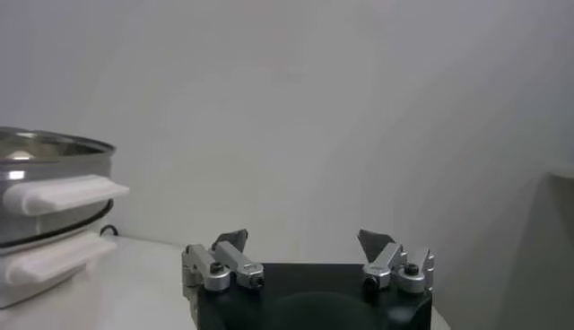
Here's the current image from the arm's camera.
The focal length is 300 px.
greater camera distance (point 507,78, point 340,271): Point 507,78.
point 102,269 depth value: 19.7 inches.
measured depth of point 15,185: 9.3 inches.
